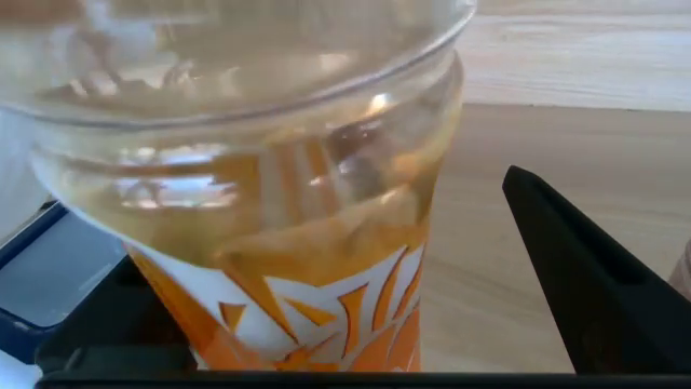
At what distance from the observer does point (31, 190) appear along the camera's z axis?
11.18 inches

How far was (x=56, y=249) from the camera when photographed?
7.43 inches

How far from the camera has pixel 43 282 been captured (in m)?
0.17

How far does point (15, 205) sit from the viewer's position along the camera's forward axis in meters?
0.27
